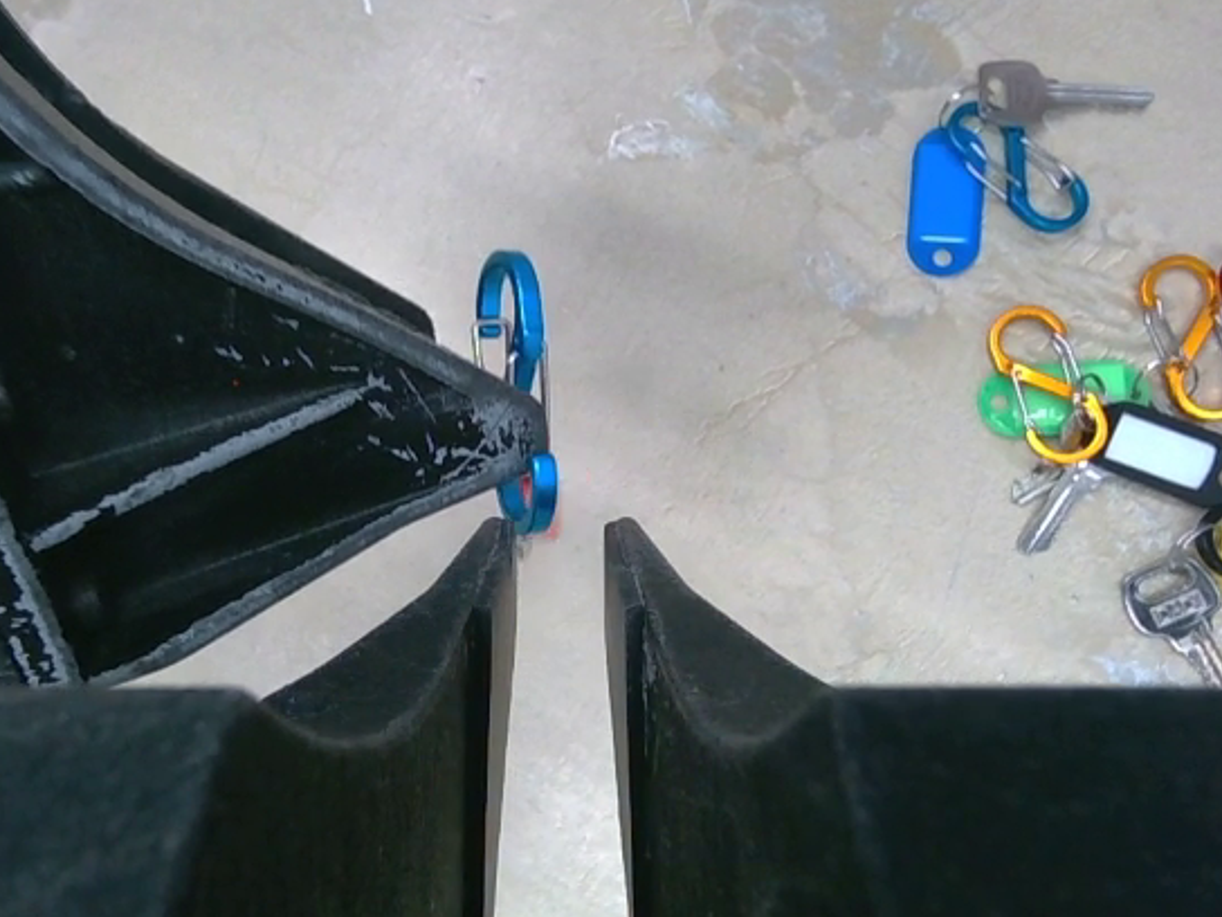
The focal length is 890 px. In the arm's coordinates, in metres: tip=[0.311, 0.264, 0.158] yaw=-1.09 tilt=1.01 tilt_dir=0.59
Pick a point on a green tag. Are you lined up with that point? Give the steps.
Green tag: pixel (1117, 380)
Going straight down, the gripper lands at: (635, 538)
Offset right in the image: about 0.148 m
Offset up in the image: about 0.047 m
Image right, in the arm's axes = (cos(yaw), sin(yaw)) = (cos(-1.09), sin(-1.09)) = (0.462, -0.887)
Image up, in the arm's axes = (-sin(yaw), cos(yaw)) = (0.887, 0.462)
Move = offset right * image right + offset up * image up = 0.148 * (0.462, -0.887) + 0.047 * (0.887, 0.462) = (0.110, -0.110) m
New position = tip + move = (0.311, 0.264) + (0.110, -0.110) = (0.421, 0.154) m
Distance to move = sqrt(0.110^2 + (-0.110)^2) = 0.156 m
Lined up (within 0.02 m)? 0.156 >= 0.02, so no
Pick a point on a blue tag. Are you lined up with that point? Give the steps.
Blue tag: pixel (946, 196)
Going straight down, the gripper lands at: (635, 538)
Offset right in the image: about 0.101 m
Offset up in the image: about 0.107 m
Image right, in the arm's axes = (cos(yaw), sin(yaw)) = (cos(-1.09), sin(-1.09)) = (0.462, -0.887)
Image up, in the arm's axes = (-sin(yaw), cos(yaw)) = (0.887, 0.462)
Move = offset right * image right + offset up * image up = 0.101 * (0.462, -0.887) + 0.107 * (0.887, 0.462) = (0.142, -0.040) m
New position = tip + move = (0.311, 0.264) + (0.142, -0.040) = (0.453, 0.224) m
Distance to move = sqrt(0.142^2 + (-0.040)^2) = 0.148 m
Lined up (within 0.02 m)? 0.148 >= 0.02, so no
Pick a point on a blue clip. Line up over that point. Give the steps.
Blue clip: pixel (1023, 151)
Going straight down, the gripper lands at: (635, 538)
Offset right in the image: about 0.124 m
Offset up in the image: about 0.119 m
Image right, in the arm's axes = (cos(yaw), sin(yaw)) = (cos(-1.09), sin(-1.09)) = (0.462, -0.887)
Image up, in the arm's axes = (-sin(yaw), cos(yaw)) = (0.887, 0.462)
Move = offset right * image right + offset up * image up = 0.124 * (0.462, -0.887) + 0.119 * (0.887, 0.462) = (0.163, -0.055) m
New position = tip + move = (0.311, 0.264) + (0.163, -0.055) = (0.474, 0.209) m
Distance to move = sqrt(0.163^2 + (-0.055)^2) = 0.172 m
Already lined up (within 0.02 m)? 0.172 >= 0.02, so no
